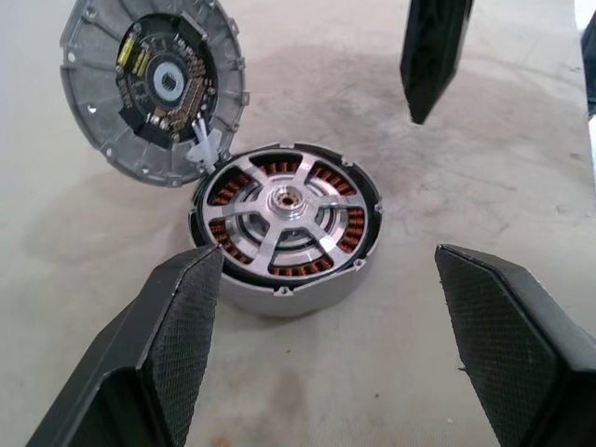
From the camera's viewpoint, the farther of the lid at (103, 103) and the spoked rotor at (270, 233) is the spoked rotor.
From the camera's viewpoint, the farther of the motor housing at (279, 300) and the point at (171, 389) is the motor housing at (279, 300).
From the camera's viewpoint, the farther of the point at (450, 183) and the point at (46, 379) is the point at (450, 183).
From the camera's viewpoint, the farther of the point at (205, 164) and the point at (474, 209) is the point at (474, 209).
